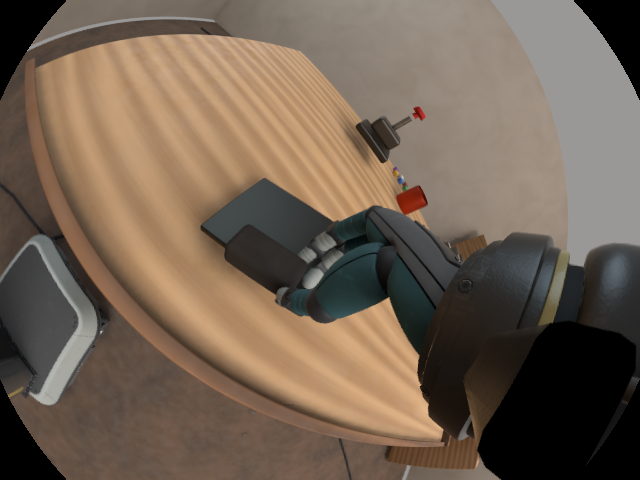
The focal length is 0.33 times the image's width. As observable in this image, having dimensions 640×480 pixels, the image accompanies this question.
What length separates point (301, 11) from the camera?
1.283m

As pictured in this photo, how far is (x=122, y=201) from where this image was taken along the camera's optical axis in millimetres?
130

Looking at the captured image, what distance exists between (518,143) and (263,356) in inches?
106.76

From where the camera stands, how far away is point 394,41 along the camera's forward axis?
1287 millimetres

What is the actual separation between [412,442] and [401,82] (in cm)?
245.1

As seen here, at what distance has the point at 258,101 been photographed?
31.5cm

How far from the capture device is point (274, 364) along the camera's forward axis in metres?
0.192

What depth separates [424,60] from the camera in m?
1.311

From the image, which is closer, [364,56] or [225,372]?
[225,372]

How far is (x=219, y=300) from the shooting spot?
178 mm

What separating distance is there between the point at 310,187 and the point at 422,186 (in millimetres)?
2254

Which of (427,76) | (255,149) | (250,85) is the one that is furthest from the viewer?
(427,76)

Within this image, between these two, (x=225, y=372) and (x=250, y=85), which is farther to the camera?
(x=250, y=85)

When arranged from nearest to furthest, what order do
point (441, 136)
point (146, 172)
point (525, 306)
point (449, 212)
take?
point (525, 306), point (146, 172), point (441, 136), point (449, 212)

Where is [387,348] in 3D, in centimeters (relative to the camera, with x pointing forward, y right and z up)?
(34.9, 12.8, -20.6)

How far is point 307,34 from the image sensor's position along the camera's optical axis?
1476 mm

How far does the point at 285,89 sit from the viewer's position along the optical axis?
400mm

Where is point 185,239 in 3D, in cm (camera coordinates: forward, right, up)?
(17.1, -12.7, 0.0)

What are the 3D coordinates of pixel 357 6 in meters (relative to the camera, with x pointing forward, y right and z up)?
(1.119, 0.371, 2.307)

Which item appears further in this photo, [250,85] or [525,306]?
[250,85]

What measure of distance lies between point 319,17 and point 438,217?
2.711 meters

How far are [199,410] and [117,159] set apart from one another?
0.992m

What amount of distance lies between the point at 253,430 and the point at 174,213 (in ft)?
3.675
